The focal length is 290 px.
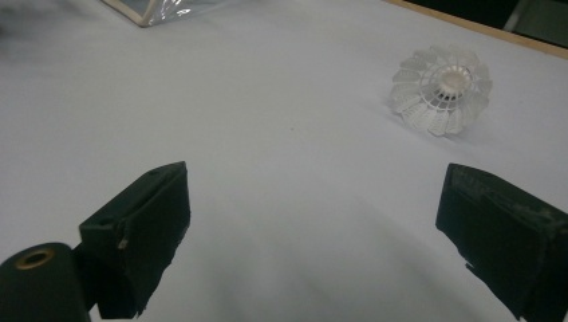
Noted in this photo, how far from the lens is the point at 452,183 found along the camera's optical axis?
8.5 centimetres

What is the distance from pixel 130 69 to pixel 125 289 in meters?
0.249

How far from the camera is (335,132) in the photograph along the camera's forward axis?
209 mm

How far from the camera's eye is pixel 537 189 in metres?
0.178

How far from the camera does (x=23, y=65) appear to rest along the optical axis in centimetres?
25.9

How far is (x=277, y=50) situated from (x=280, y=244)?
21.3 cm

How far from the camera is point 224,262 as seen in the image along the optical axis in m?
0.142

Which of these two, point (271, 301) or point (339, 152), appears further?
point (339, 152)

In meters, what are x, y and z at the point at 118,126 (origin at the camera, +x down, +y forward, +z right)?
(-0.024, 0.206, -0.118)

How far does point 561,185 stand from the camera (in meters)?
0.181

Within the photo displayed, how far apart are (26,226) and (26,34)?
25.7 centimetres

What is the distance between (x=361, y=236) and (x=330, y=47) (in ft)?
0.714

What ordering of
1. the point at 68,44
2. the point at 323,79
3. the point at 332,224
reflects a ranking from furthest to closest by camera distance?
1. the point at 68,44
2. the point at 323,79
3. the point at 332,224

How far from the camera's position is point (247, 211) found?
0.531 ft

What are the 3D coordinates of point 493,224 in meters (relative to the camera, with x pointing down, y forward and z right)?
(0.016, 0.071, 0.052)

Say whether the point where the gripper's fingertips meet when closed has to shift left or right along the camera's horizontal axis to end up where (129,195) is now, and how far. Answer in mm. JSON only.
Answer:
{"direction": "left", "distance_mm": 46}

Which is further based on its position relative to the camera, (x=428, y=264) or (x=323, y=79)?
(x=323, y=79)

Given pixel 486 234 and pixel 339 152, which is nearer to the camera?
pixel 486 234

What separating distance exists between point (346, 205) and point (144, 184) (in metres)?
0.118

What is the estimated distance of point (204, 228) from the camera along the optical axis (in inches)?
6.06

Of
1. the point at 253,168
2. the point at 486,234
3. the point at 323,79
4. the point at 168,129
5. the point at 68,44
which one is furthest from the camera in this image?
the point at 68,44

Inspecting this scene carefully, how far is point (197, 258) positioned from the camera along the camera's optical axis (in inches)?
5.63

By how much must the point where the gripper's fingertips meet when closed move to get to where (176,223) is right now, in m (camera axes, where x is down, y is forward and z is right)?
(0.011, -0.033, -0.038)

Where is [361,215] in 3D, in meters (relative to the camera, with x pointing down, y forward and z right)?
(0.030, 0.162, 0.043)

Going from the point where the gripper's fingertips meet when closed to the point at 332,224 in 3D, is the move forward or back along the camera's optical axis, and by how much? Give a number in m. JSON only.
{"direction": "forward", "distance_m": 0.045}

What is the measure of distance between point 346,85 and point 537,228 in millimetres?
209

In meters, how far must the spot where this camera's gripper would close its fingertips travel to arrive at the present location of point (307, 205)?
0.056
